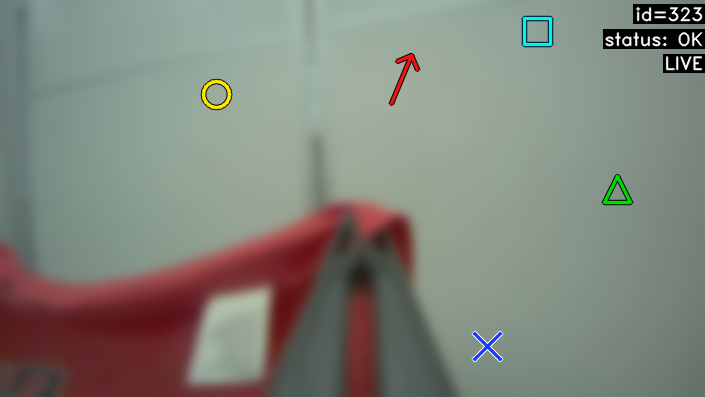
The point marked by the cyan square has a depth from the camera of 56.8 centimeters.
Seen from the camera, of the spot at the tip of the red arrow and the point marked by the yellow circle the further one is the point marked by the yellow circle.
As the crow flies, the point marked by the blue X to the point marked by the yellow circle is 89.1 centimeters.
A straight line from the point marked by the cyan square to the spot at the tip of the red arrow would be 27.1 centimeters long.
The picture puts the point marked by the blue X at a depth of 59.1 centimeters.
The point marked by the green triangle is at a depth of 55.2 centimeters.
